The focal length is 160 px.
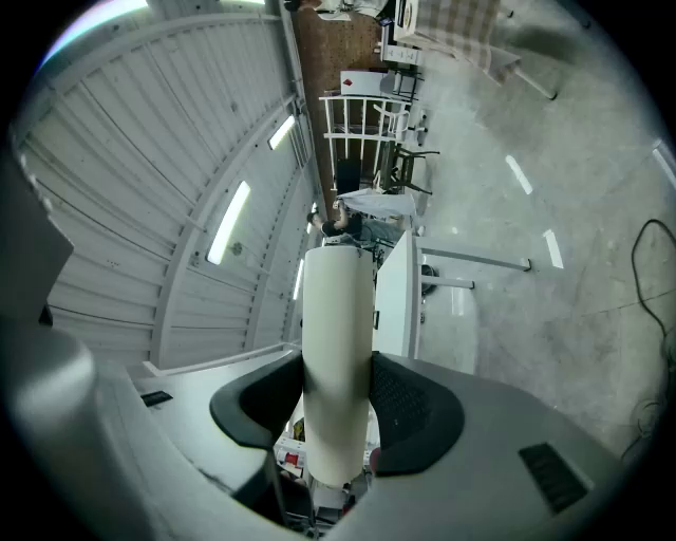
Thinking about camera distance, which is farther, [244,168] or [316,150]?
[316,150]

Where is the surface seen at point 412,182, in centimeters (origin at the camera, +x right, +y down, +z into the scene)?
(133.1, -159.8, 252.6)

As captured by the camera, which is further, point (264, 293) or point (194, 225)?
point (264, 293)

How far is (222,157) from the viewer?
1624 millimetres

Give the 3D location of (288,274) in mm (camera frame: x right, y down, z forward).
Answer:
(-1514, 115, 4696)

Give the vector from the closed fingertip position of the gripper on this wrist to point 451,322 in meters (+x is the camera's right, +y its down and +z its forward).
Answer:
(1.003, 0.411, 1.098)

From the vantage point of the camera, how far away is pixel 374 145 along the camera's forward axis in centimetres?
359.4

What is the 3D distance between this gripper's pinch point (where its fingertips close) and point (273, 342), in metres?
4.71

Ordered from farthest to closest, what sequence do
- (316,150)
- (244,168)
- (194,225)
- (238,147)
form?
(316,150)
(244,168)
(238,147)
(194,225)

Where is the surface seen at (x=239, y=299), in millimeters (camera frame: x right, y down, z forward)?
(-1774, 519, 2549)

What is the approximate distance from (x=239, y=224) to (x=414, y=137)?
11.222 feet

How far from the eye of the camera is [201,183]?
1.43m

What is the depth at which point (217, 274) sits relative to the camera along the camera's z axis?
1979 mm

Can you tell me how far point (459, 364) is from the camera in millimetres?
965

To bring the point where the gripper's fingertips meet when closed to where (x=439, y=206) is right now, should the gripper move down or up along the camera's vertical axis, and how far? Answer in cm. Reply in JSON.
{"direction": "up", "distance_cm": 78.8}

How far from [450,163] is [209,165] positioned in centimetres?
284.9

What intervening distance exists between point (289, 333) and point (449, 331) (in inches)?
179.16

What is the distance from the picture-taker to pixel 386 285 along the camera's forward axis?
82.8cm

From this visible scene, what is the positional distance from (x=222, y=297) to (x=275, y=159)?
2.99m

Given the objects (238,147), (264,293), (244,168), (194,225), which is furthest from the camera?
(264,293)

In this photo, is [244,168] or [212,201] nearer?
[212,201]

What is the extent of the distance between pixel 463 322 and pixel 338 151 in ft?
16.05

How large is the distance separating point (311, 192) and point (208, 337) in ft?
16.61

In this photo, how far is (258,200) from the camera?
2710 millimetres

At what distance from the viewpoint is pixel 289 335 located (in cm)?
468.6

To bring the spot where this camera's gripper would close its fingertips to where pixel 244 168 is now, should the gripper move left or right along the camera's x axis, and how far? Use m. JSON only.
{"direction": "left", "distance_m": 1.543}

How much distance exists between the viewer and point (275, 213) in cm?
345.5
